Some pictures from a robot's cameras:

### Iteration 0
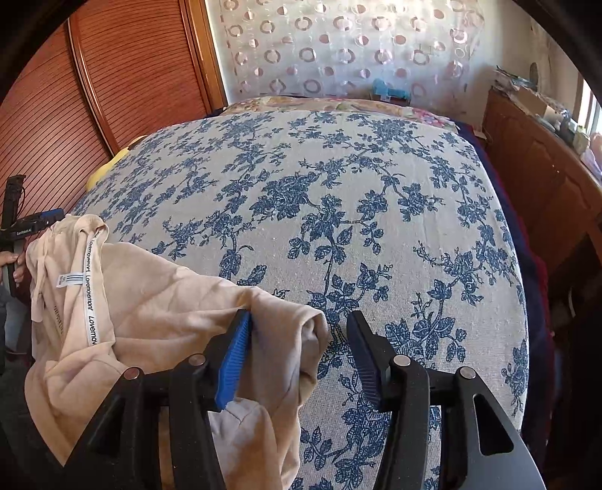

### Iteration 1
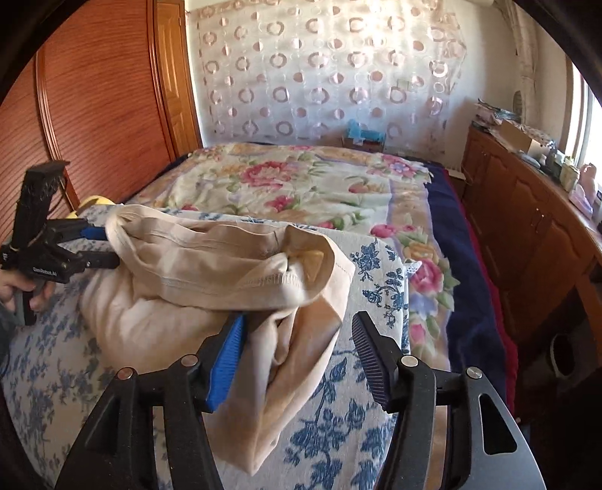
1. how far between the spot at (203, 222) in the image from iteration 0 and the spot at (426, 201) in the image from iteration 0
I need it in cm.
19.2 cm.
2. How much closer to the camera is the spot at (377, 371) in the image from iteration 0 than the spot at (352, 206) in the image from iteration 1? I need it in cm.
79.1 cm.
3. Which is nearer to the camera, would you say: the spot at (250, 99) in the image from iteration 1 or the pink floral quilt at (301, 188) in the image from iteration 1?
The pink floral quilt at (301, 188) in the image from iteration 1.
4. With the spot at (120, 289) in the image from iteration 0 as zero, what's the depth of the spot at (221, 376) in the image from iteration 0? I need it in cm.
-8.0 cm.
